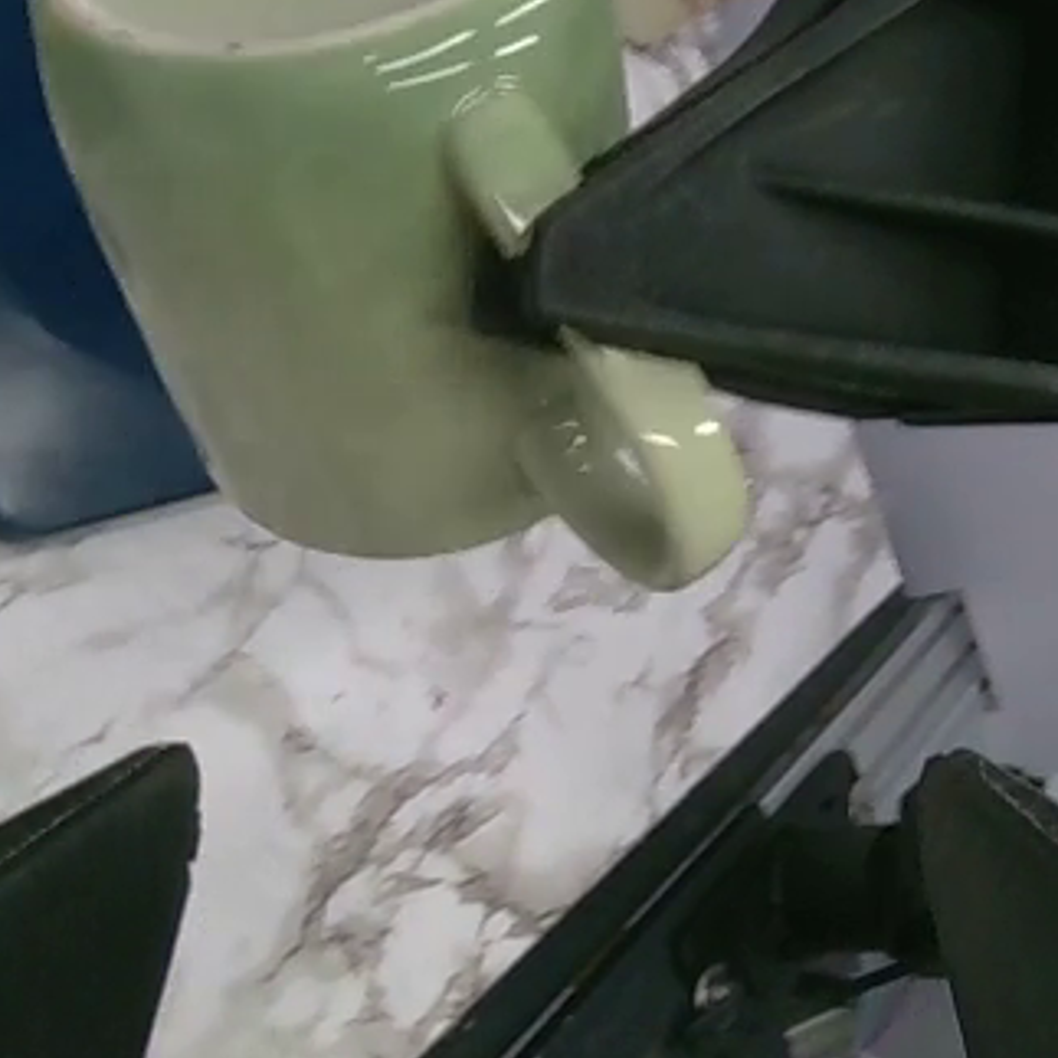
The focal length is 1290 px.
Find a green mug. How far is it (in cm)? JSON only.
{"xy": [325, 21], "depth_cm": 15.2}
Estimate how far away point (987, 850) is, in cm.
12.2
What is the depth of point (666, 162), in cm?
16.0
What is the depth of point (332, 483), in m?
0.190
